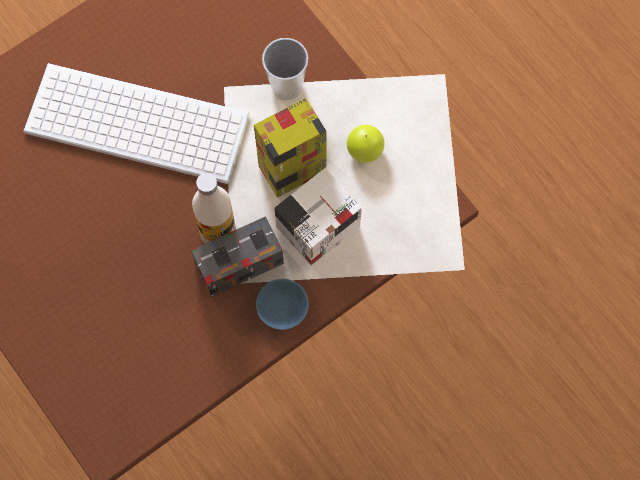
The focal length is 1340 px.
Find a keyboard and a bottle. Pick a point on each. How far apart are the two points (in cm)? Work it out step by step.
Keyboard: at (137, 123), depth ≈ 225.2 cm
Bottle: at (212, 209), depth ≈ 204.6 cm
Difference across the image ≈ 20.6 cm
Depth difference = 225.2 - 204.6 = 20.6 cm
Total distance = sqrt(difference across the image^2 + depth difference^2) = sqrt(20.6^2 + 20.6^2) = 29.1 cm
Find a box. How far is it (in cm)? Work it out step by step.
Pixel: (318, 216)
Edges: (288, 240), (347, 192)
Apparent span = sqrt((347 - 288)^2 + (240 - 192)^2) = 76 px
True span ≈ 12.7 cm
Depth = focal length * true span / apparent span = 1340 * 12.7 / 76 = 223.9 cm
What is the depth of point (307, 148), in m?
2.097
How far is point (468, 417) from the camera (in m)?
3.068
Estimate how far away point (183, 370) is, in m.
2.137
